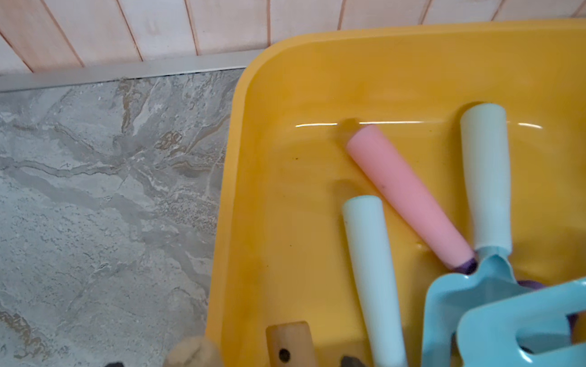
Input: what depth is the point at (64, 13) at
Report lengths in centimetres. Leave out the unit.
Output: 26.2
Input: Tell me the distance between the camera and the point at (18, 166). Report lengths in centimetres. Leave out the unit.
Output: 23.4
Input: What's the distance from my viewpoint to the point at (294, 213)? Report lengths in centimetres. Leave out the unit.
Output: 23.0
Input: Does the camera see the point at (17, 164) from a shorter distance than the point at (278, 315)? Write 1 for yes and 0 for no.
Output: 0
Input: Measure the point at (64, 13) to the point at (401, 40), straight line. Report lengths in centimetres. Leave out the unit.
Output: 29.7
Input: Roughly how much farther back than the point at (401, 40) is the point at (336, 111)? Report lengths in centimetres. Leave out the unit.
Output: 4.8
